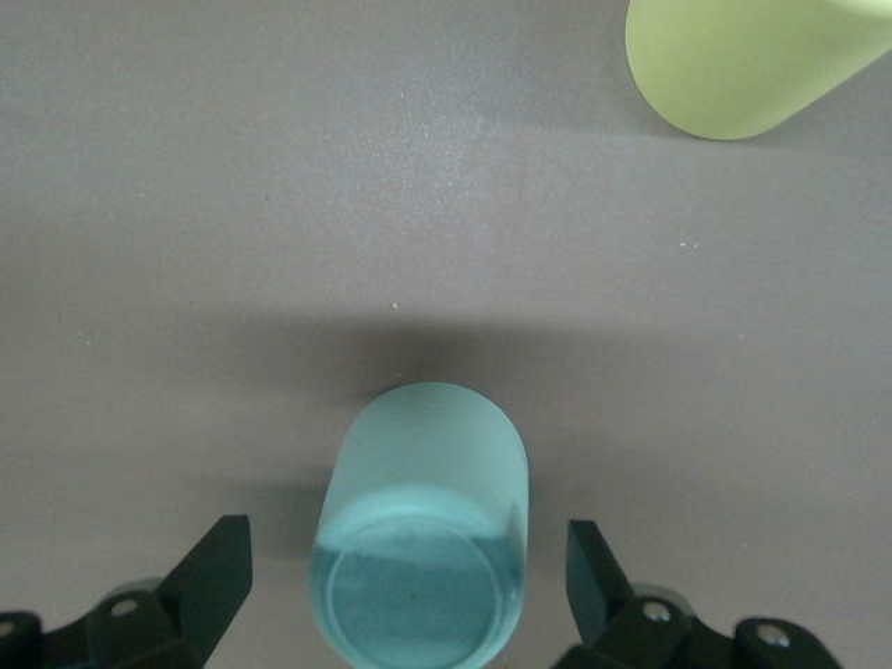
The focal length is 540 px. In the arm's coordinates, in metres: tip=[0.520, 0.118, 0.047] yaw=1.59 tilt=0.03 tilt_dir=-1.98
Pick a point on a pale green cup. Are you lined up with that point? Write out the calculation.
Pale green cup: pixel (421, 535)
Going straight down, the gripper lands at: (413, 532)
Offset right in the image ≈ 0.005 m
Offset up in the image ≈ 0.015 m
Image right, in the arm's axes = (cos(yaw), sin(yaw)) = (cos(1.59), sin(1.59)) = (-0.019, 1.000)
Image up, in the arm's axes = (-sin(yaw), cos(yaw)) = (-1.000, -0.019)
Move = offset right · image right + offset up · image up = 0.005 · (-0.019, 1.000) + 0.015 · (-1.000, -0.019) = (-0.015, 0.005) m
Goal = tip + move = (0.520, 0.118) + (-0.015, 0.005) = (0.505, 0.123) m
Distance to move = √((-0.015)² + 0.005²) = 0.016 m
Lined up (within 0.02 m)? 0.016 < 0.02, so yes
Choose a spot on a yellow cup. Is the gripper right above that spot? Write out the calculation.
Yellow cup: pixel (746, 63)
Going straight down, the gripper lands at: (413, 532)
Offset right in the image ≈ 0.096 m
Offset up in the image ≈ 0.136 m
Image right, in the arm's axes = (cos(yaw), sin(yaw)) = (cos(1.59), sin(1.59)) = (-0.019, 1.000)
Image up, in the arm's axes = (-sin(yaw), cos(yaw)) = (-1.000, -0.019)
Move = offset right · image right + offset up · image up = 0.096 · (-0.019, 1.000) + 0.136 · (-1.000, -0.019) = (-0.138, 0.093) m
Goal = tip + move = (0.520, 0.118) + (-0.138, 0.093) = (0.382, 0.211) m
Distance to move = √((-0.138)² + 0.093²) = 0.166 m
Lined up (within 0.02 m)? 0.166 ≥ 0.02, so no
